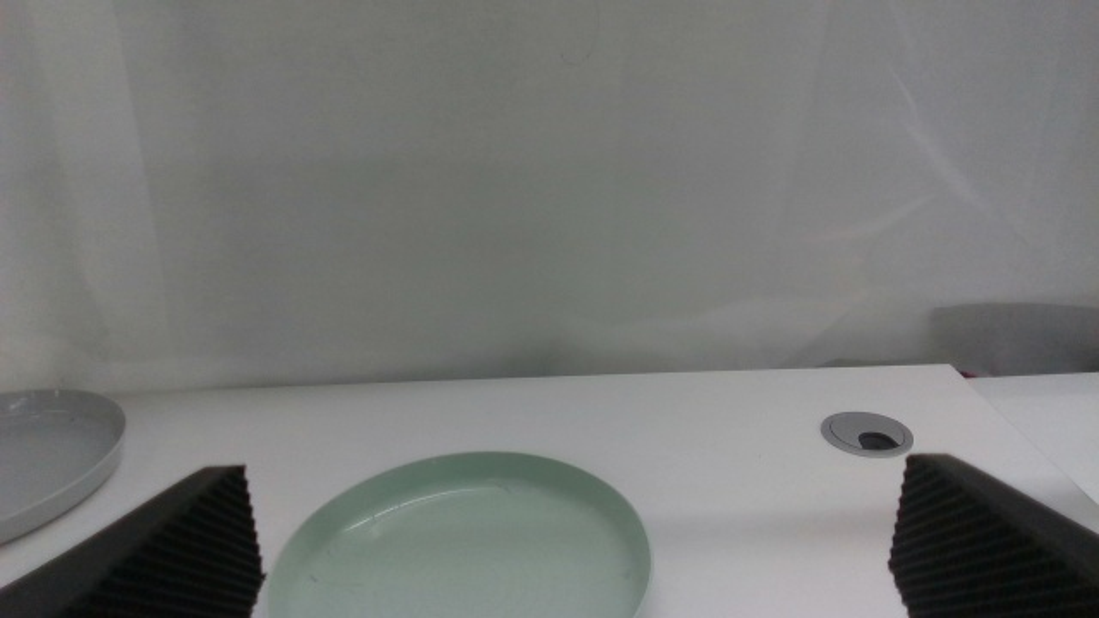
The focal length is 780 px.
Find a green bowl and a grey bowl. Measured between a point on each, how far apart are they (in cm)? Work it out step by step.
Green bowl: pixel (464, 541), depth ≈ 42.2 cm
Grey bowl: pixel (48, 455), depth ≈ 52.7 cm
Difference across the image ≈ 29.4 cm
Depth difference = 52.7 - 42.2 = 10.5 cm
Total distance = √(difference across the image² + depth difference²) = √(29.4² + 10.5²) = 31.2 cm
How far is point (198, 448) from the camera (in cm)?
52.9
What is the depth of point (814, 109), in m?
0.567
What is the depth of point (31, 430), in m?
0.561
